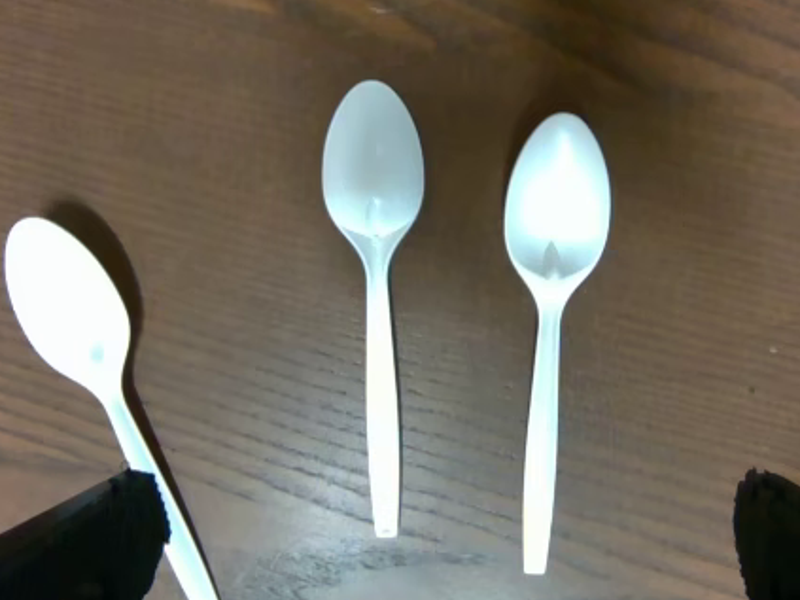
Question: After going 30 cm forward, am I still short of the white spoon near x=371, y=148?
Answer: nope

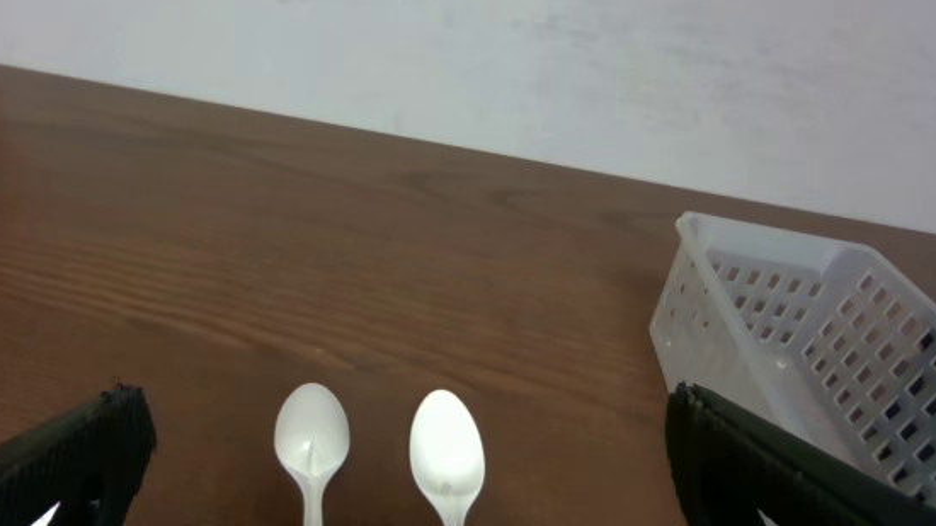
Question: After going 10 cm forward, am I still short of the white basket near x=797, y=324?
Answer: yep

